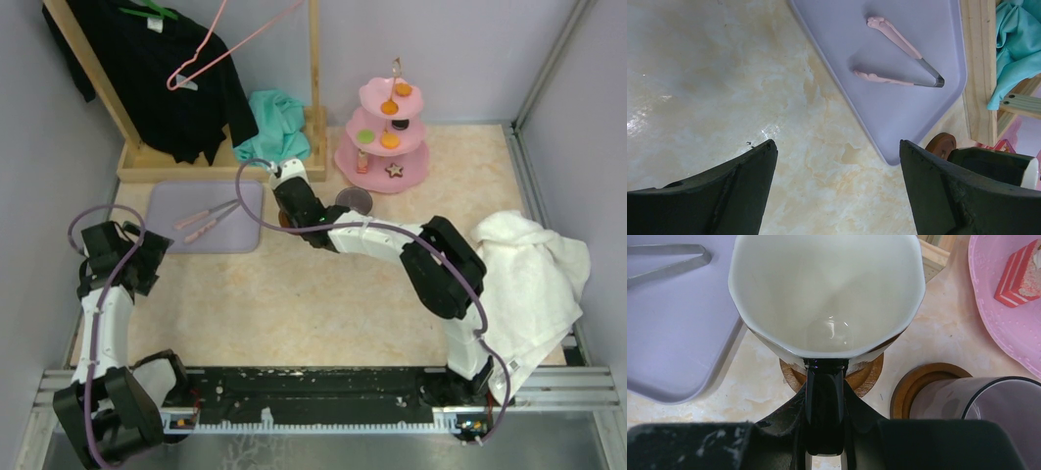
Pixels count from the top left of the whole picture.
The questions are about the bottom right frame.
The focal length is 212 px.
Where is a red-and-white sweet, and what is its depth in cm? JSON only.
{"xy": [1017, 276], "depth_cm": 23.0}
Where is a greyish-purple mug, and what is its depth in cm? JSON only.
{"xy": [990, 406], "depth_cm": 20.3}
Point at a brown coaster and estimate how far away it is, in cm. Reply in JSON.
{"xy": [867, 376], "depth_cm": 22.2}
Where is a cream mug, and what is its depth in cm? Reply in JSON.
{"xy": [827, 293], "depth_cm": 15.6}
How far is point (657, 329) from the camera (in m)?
0.214
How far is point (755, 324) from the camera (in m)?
0.089
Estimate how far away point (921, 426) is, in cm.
3.3
